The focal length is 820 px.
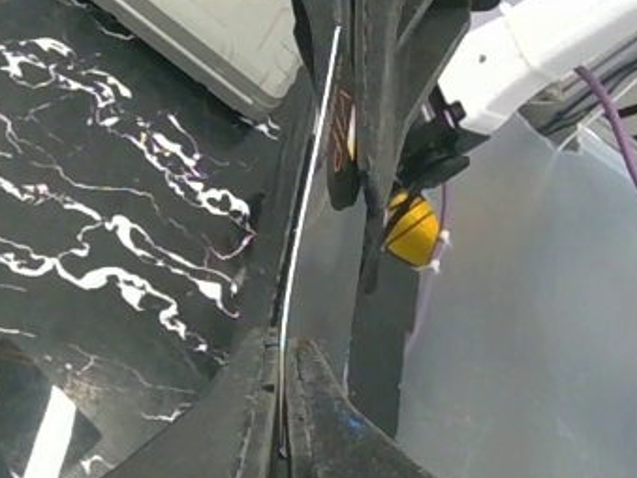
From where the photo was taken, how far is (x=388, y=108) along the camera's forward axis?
0.191 meters

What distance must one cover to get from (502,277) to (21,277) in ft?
1.523

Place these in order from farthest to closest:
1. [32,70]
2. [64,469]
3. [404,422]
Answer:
[404,422] → [32,70] → [64,469]

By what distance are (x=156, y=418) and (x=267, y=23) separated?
339 millimetres

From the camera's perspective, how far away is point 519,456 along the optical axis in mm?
694

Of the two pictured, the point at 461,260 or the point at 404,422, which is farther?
the point at 461,260

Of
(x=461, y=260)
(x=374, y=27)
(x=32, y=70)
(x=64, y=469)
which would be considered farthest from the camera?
(x=461, y=260)

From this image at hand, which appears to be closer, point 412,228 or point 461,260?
point 412,228

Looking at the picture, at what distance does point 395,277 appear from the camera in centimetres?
70.1

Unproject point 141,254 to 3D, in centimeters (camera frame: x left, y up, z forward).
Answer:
(12.3, -1.1, 56.0)

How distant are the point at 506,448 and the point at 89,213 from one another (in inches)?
15.57

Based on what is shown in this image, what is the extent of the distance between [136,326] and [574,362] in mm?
460

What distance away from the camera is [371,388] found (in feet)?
2.059

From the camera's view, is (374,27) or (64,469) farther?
(64,469)

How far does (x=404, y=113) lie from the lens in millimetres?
211

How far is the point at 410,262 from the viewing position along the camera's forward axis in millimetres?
717

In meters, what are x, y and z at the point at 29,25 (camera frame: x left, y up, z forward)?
(0.212, 0.156, 0.589)

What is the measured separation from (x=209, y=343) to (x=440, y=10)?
1.224ft

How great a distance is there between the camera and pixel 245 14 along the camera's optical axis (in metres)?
0.663

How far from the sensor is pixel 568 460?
72.9 cm

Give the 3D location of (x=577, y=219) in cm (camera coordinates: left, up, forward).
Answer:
(-28.9, 2.2, 91.8)

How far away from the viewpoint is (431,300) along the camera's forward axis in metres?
0.716

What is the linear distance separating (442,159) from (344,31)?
1.435ft
